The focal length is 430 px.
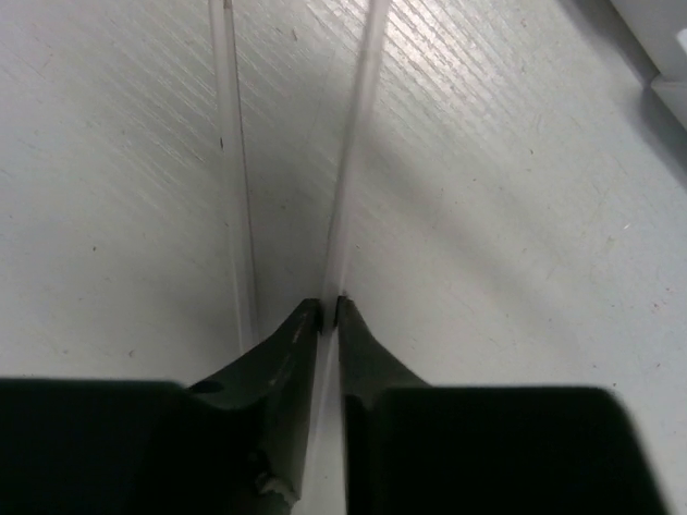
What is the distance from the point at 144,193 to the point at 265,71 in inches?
2.07

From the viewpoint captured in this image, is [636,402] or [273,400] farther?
[636,402]

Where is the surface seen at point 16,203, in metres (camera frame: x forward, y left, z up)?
(0.132, 0.102, 0.017)

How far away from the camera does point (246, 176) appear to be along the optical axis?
0.131 m

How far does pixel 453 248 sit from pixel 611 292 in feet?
0.203

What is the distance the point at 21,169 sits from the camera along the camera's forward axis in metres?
0.128

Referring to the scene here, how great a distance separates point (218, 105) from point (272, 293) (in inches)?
2.46

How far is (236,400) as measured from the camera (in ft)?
0.219

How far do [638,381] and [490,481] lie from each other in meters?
0.178

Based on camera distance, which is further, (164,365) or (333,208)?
(164,365)

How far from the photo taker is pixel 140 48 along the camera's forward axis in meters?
0.116

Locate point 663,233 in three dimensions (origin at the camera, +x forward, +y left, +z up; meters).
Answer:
(0.142, -0.108, 0.008)

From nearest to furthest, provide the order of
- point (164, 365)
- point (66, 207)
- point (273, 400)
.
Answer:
point (273, 400)
point (66, 207)
point (164, 365)

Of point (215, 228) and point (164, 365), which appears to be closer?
point (215, 228)

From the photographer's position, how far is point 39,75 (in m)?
0.118

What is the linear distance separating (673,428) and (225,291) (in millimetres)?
193

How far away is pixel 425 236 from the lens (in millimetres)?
140

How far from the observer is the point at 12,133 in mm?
124

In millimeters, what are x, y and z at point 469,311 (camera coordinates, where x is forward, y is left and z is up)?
(152, -45, -20)

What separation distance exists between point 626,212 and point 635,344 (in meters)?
0.055

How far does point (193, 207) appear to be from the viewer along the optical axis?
0.440ft

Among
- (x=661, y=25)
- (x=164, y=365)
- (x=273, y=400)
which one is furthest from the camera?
(x=164, y=365)

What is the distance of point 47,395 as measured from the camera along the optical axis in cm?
3.3
